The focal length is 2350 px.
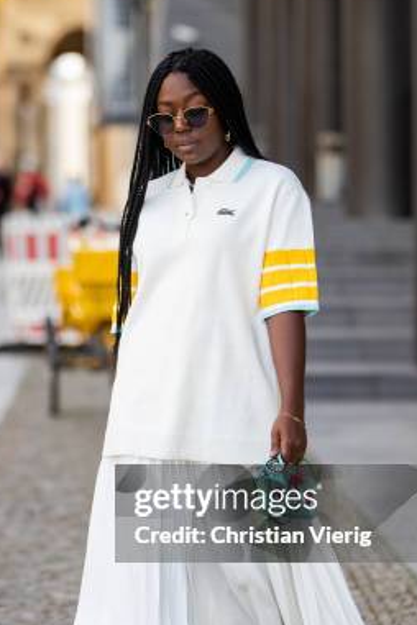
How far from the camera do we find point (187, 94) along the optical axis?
563 centimetres

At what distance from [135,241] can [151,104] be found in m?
0.34

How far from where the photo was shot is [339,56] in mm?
30266

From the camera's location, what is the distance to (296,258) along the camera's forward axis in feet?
18.4

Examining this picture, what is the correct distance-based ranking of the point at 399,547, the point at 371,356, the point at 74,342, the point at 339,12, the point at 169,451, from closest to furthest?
the point at 169,451, the point at 399,547, the point at 371,356, the point at 74,342, the point at 339,12

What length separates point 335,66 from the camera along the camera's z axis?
3008 centimetres

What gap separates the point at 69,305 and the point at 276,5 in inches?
798

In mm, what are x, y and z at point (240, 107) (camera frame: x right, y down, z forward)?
(78, -498, 5723)

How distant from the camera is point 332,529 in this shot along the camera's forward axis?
5.68 meters

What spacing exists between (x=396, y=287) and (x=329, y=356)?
7.11ft

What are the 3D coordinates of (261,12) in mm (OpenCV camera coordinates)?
(862, -4855, 38112)

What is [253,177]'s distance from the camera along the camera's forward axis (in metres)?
5.64

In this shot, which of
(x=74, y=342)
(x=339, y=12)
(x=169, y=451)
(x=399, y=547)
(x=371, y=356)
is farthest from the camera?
(x=339, y=12)

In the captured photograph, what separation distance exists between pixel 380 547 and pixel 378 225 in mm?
13654

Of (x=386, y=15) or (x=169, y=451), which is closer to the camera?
(x=169, y=451)

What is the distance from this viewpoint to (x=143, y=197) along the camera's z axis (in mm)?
5746

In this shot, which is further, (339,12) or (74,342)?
(339,12)

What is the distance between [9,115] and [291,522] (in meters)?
72.7

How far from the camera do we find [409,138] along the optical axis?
80.7ft

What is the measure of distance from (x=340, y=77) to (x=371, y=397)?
15.0 meters

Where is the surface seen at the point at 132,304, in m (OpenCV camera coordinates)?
(-0.19, -0.02, 5.74)

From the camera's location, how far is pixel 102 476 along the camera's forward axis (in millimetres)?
5708
